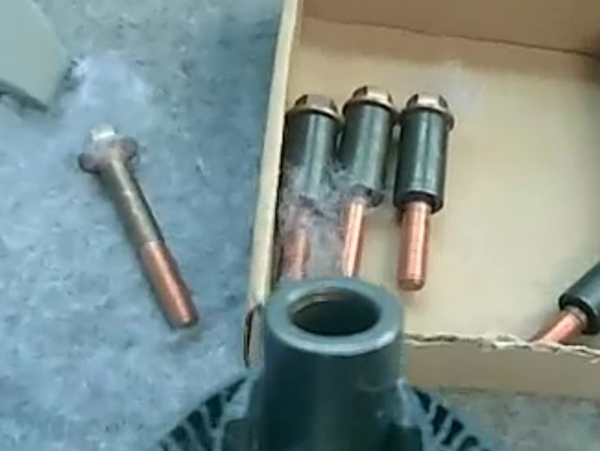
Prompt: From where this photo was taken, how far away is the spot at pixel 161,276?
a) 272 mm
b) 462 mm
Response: a

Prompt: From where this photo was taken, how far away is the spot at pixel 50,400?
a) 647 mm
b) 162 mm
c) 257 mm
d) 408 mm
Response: c

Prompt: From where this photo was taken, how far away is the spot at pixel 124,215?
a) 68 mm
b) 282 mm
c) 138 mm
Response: b

